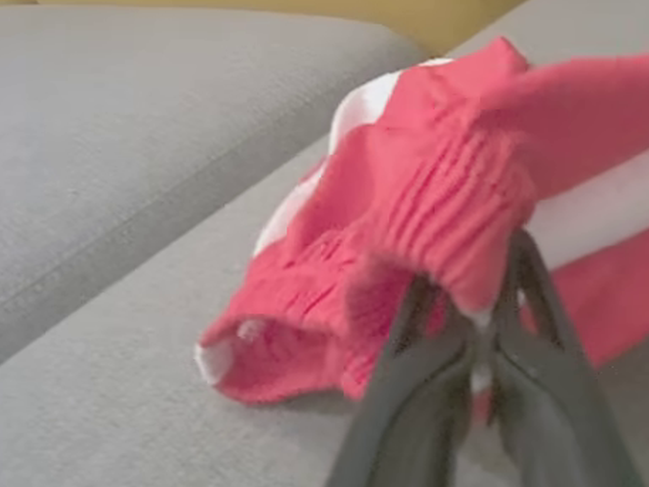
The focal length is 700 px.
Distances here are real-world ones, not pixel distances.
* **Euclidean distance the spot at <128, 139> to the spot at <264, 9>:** 0.399 metres
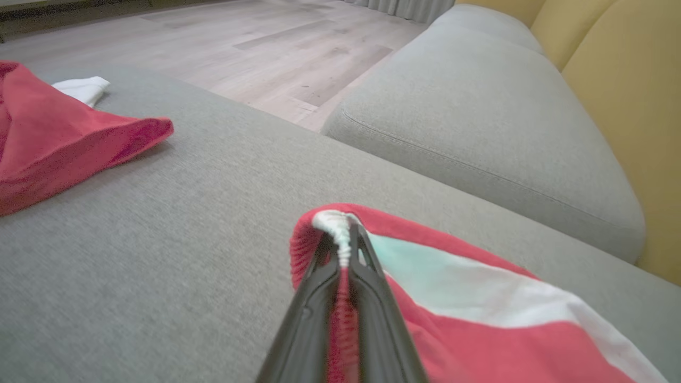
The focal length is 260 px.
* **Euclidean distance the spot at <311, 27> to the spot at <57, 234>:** 2.314 metres
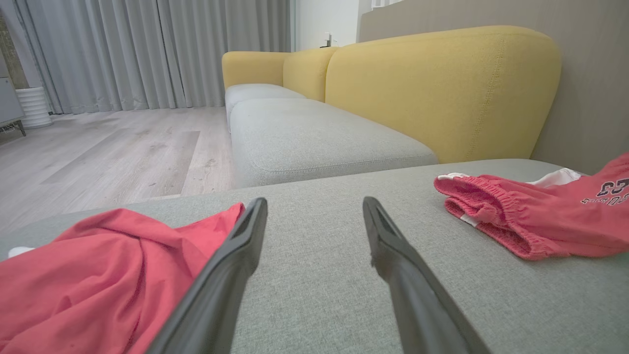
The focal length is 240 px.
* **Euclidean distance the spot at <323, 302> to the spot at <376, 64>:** 1.065 metres
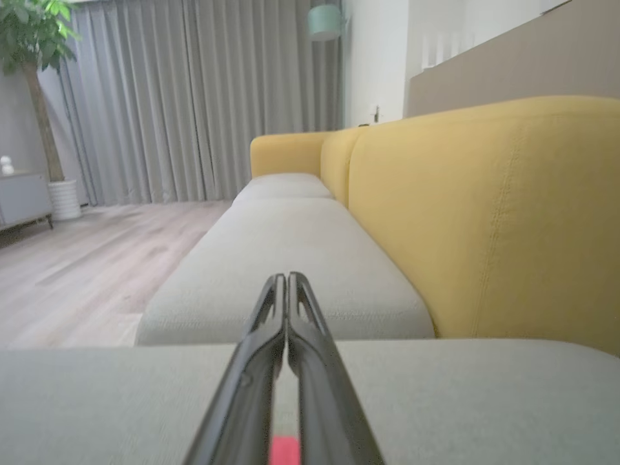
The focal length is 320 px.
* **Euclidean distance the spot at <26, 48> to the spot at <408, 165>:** 3.418 metres
